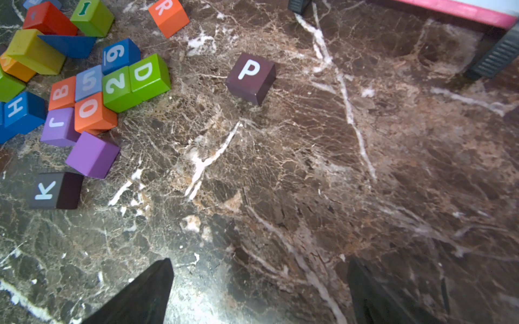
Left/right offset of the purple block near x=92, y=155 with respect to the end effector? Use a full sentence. Measured sideways from the fingers, the position of the purple block near x=92, y=155 is 13.9 cm to the left.
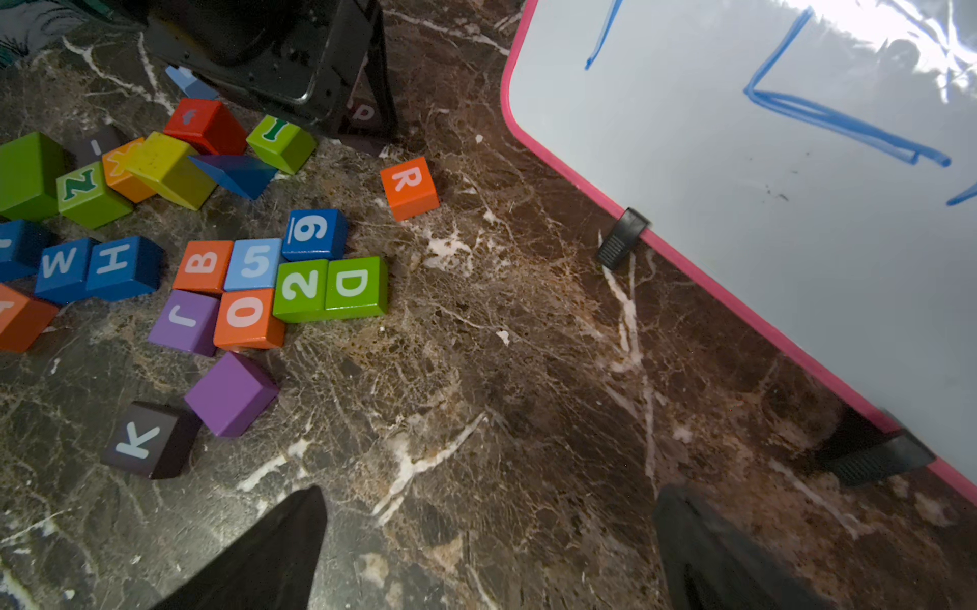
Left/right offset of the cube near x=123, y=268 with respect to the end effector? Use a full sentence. Measured sideways from the fingers, the position of the cube near x=123, y=268 is 21.6 cm to the left.
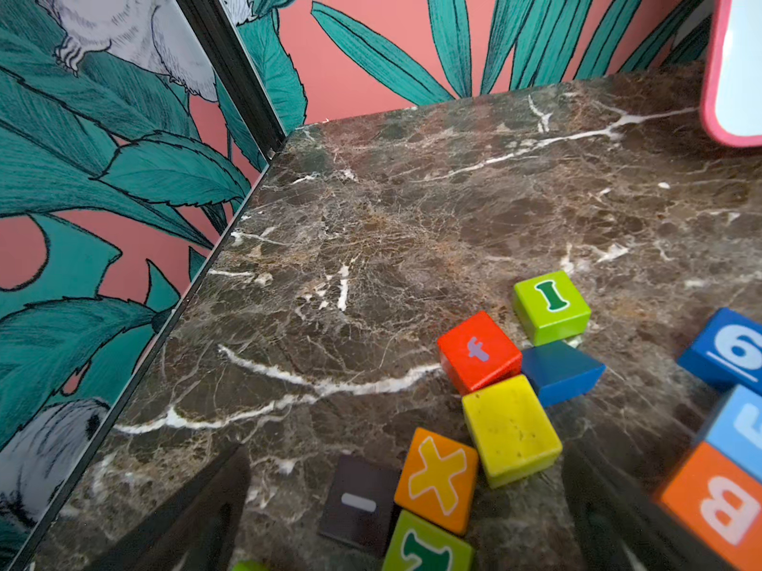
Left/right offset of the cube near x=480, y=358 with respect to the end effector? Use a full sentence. Measured sideways from the fingers, the position of the cube near x=480, y=358 is 3.5 cm to the right.
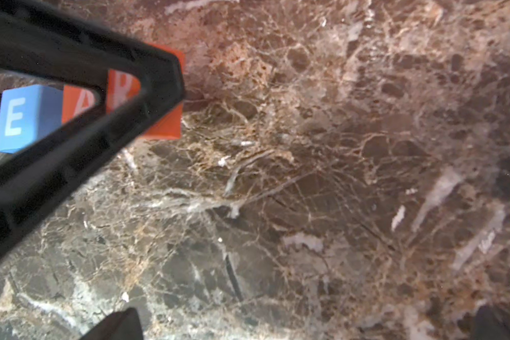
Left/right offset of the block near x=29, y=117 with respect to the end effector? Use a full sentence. Measured sideways from the fingers, the position of the block near x=29, y=117 is 13.5 cm to the left.
